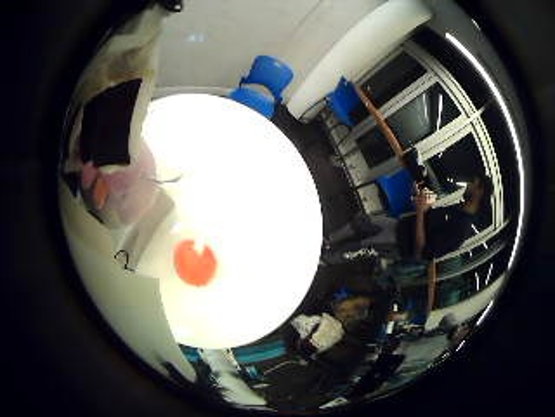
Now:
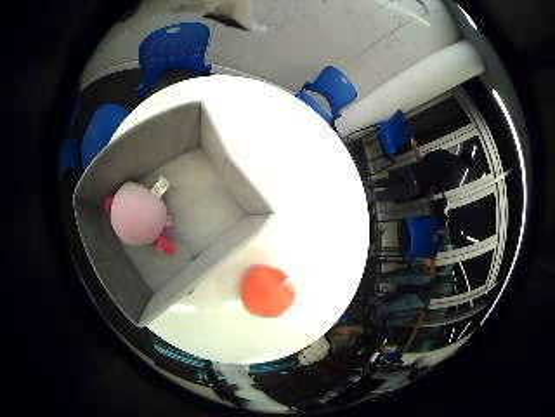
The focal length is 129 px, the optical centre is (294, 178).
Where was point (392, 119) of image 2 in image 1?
[338, 88]
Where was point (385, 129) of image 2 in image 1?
[333, 100]
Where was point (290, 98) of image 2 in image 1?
[208, 99]
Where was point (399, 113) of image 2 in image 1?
[344, 81]
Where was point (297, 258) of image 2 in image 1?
[226, 233]
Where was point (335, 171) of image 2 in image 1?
[260, 149]
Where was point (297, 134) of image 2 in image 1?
[214, 128]
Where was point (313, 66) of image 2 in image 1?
[246, 60]
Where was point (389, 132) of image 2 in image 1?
[337, 103]
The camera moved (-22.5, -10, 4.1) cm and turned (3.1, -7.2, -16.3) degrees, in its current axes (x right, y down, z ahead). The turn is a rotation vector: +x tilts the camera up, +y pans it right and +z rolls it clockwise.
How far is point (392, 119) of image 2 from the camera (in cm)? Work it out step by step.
In image 1: (338, 88)
Lens distortion: too large to triangulate
Depth ≈ 124.4 cm
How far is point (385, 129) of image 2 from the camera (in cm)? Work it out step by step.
In image 1: (333, 100)
Lens distortion: too large to triangulate
Depth ≈ 133.2 cm
